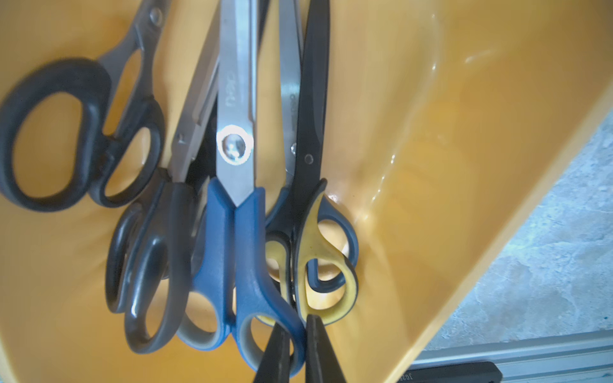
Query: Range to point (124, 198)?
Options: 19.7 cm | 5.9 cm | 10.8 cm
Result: 10.8 cm
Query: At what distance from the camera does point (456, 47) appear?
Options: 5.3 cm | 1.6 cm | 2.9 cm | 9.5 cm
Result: 9.5 cm
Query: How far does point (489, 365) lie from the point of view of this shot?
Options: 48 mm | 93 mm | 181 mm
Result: 181 mm
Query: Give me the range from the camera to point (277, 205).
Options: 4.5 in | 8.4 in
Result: 4.5 in
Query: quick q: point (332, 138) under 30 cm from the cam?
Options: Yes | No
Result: Yes
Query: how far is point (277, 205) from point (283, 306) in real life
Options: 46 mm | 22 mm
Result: 46 mm
